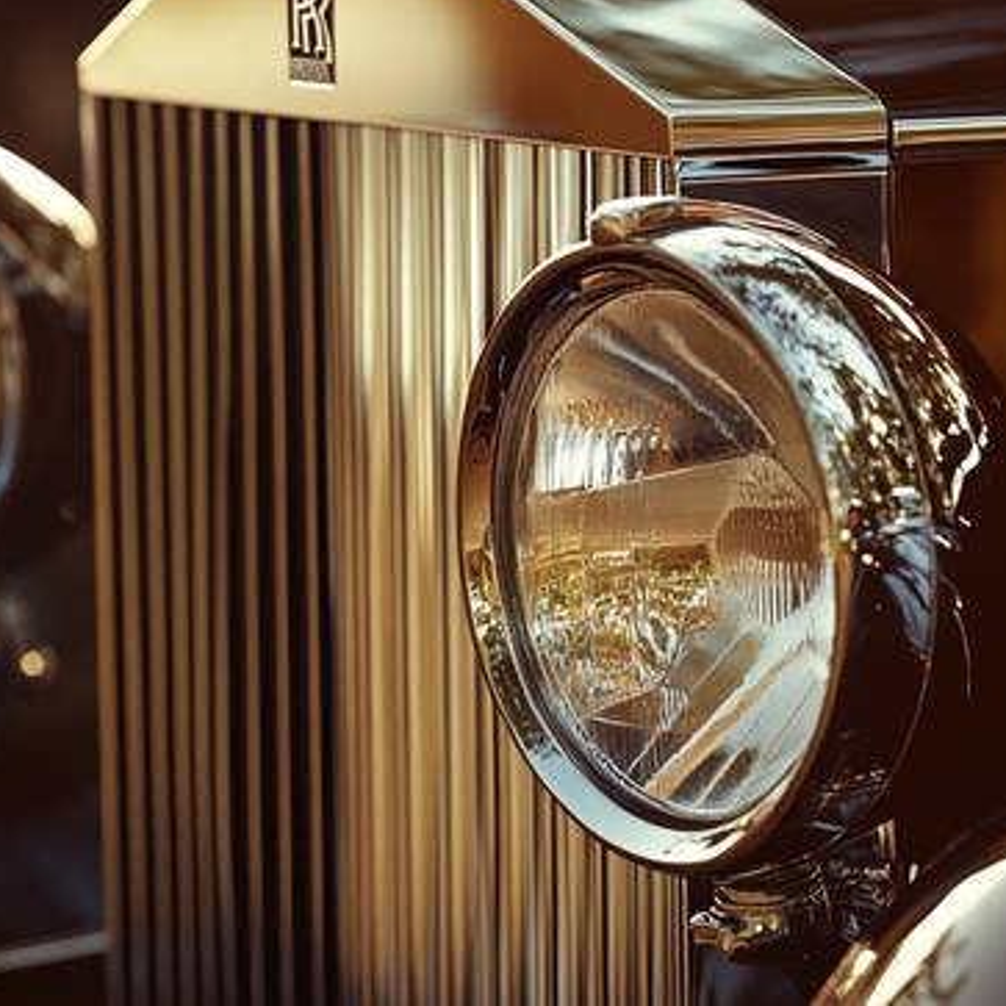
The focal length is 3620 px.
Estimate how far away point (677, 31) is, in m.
1.386
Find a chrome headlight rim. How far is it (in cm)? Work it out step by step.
Position in the image: (849, 494)
Opposite edges: (660, 200), (777, 854)
Size in the image = sqrt((777 - 660)**2 + (854 - 200)**2) = 664 px
True size ~ 22.5 cm
Distance from the camera = focal length * true size / size in the image = 3620 * 22.5 / 664 = 122.7 cm
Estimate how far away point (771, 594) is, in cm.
123.9
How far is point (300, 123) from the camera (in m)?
1.522
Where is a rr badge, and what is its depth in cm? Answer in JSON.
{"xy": [311, 4], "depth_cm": 151.1}
